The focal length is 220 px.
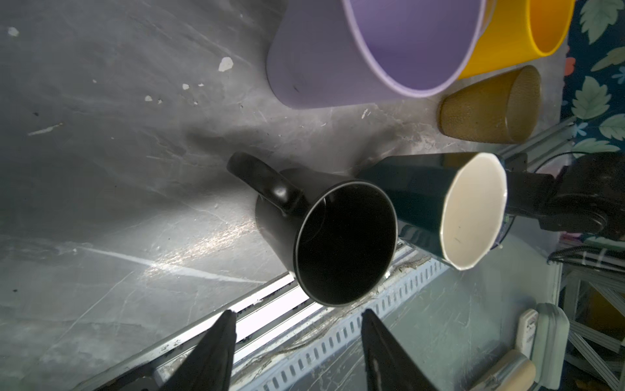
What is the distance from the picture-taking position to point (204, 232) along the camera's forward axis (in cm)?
19.3

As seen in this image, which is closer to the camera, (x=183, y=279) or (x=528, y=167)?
(x=183, y=279)

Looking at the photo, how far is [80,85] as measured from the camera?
0.470 ft

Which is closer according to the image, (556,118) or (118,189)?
(118,189)

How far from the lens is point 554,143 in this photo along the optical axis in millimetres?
436

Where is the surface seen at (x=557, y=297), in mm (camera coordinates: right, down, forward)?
(679, 244, 574)

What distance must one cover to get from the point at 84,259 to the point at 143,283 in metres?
0.043

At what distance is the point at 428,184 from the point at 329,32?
12.3 cm

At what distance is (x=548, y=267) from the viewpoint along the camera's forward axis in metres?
0.525

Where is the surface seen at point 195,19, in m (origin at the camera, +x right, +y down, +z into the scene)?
(-0.078, -0.125, 0.163)

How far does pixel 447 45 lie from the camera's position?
11.5 centimetres

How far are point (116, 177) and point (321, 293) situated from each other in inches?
6.59

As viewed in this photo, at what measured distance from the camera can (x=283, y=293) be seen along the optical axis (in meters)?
0.238

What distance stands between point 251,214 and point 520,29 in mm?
269

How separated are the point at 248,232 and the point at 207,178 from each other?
6.0cm

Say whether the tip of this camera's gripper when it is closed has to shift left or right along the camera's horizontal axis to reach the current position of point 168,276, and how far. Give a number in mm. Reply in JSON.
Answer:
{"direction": "left", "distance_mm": 112}

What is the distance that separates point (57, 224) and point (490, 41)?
0.373m

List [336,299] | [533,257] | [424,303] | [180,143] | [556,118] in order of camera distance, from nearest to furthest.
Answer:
[336,299], [180,143], [424,303], [556,118], [533,257]

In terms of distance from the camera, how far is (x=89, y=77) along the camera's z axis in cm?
14.5

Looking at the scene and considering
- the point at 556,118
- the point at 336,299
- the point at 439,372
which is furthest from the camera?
the point at 556,118

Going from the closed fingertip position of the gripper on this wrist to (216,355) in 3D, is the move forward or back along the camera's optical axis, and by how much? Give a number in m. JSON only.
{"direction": "back", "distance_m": 0.022}

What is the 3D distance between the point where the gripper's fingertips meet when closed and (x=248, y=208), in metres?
0.129

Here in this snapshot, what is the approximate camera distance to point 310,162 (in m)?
0.225

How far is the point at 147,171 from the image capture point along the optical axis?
167mm

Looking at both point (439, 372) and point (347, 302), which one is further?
point (439, 372)

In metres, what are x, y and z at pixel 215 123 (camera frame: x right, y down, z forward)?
(-0.070, -0.058, 0.181)

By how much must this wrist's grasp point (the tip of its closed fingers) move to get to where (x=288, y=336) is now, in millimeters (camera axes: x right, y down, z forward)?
(-13, 97, 154)
